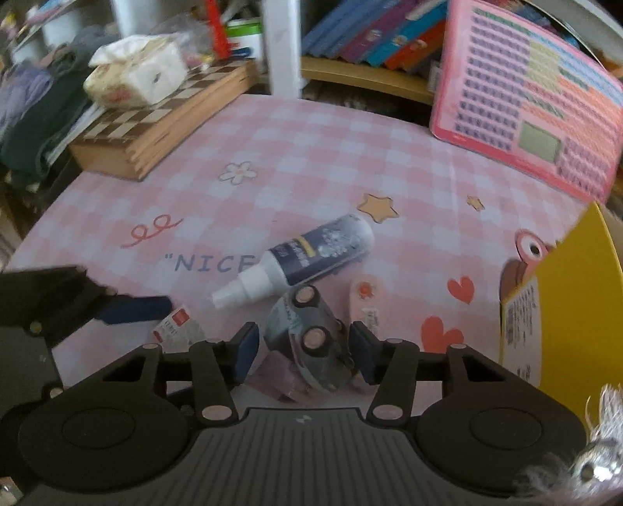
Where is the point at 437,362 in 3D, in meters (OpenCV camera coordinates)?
(0.042, 0.032, 0.080)

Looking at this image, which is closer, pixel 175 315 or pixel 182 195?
pixel 175 315

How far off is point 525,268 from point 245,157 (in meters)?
0.303

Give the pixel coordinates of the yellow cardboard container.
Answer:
[565,308]

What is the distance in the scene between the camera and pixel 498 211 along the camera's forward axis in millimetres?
248

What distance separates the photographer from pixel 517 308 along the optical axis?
16.2cm

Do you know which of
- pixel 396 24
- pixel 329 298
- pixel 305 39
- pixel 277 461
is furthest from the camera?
pixel 305 39

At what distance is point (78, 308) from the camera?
4.76 inches

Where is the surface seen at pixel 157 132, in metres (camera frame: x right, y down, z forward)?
(-0.161, -0.142, 0.275)

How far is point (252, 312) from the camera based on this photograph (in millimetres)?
194

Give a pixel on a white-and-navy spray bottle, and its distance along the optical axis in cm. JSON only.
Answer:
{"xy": [300, 265], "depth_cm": 18.0}

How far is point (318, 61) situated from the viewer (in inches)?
15.04

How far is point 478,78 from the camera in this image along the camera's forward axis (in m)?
0.259

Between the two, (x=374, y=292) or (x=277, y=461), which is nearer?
(x=277, y=461)

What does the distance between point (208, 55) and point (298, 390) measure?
0.474 metres

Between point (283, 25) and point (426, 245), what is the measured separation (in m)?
0.331

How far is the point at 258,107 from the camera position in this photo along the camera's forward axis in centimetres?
36.4

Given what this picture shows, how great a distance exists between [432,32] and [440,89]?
0.380ft

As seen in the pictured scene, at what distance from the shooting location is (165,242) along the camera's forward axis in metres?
0.231
